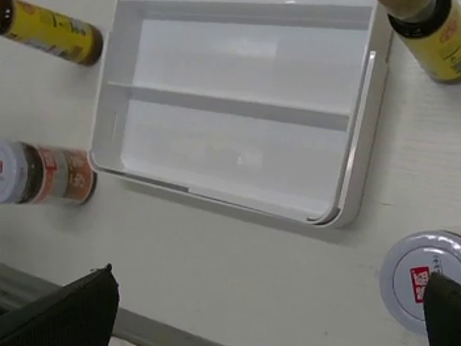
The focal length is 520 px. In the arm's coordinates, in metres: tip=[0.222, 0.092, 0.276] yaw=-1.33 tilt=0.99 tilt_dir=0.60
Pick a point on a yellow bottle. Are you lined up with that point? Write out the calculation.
Yellow bottle: pixel (427, 16)
Where the gripper would land if lowered straight down: (420, 253)
Error right in the picture ≈ 0.010 m
Error up in the picture ≈ 0.128 m
Picture right, in the arm's axes = (cos(yaw), sin(yaw)) = (cos(-1.33), sin(-1.33)) = (0.238, -0.971)
Picture up, in the arm's axes = (-sin(yaw), cos(yaw)) = (0.971, 0.238)
Move = error right · picture right + error up · picture up = 0.010 · (0.238, -0.971) + 0.128 · (0.971, 0.238) = (0.127, 0.021) m
Goal = tip + move = (0.222, 0.092) + (0.127, 0.021) = (0.349, 0.113) m
Length of the move = √(0.127² + 0.021²) = 0.129 m
Lined up (within 0.02 m)? 0.129 ≥ 0.02, so no
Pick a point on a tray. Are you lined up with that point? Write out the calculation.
Tray: pixel (245, 69)
Where the gripper would land if lowered straight down: (420, 253)
Error right in the picture ≈ -0.179 m
Error up in the picture ≈ 0.156 m
Picture right, in the arm's axes = (cos(yaw), sin(yaw)) = (cos(-1.33), sin(-1.33)) = (0.238, -0.971)
Picture up, in the arm's axes = (-sin(yaw), cos(yaw)) = (0.971, 0.238)
Move = error right · picture right + error up · picture up = -0.179 · (0.238, -0.971) + 0.156 · (0.971, 0.238) = (0.109, 0.211) m
Goal = tip + move = (0.222, 0.092) + (0.109, 0.211) = (0.331, 0.303) m
Length of the move = √(0.109² + 0.211²) = 0.237 m
Lined up (within 0.02 m)? 0.237 ≥ 0.02, so no
